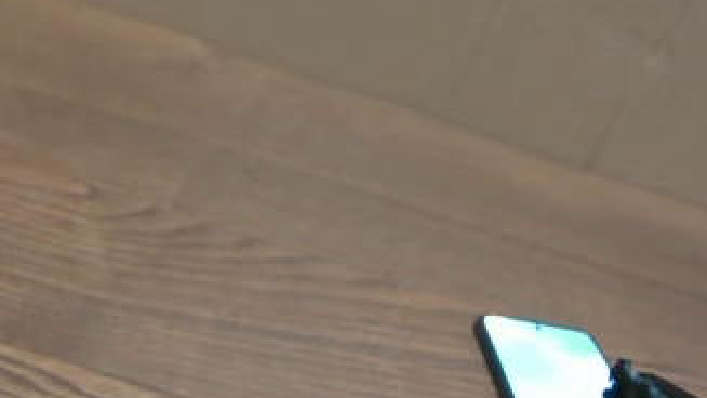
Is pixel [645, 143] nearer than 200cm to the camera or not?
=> yes
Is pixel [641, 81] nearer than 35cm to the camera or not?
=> no
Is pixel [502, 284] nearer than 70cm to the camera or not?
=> yes
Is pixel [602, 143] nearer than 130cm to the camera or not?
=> yes
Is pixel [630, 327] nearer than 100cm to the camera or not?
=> yes
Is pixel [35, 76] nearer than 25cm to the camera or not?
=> no
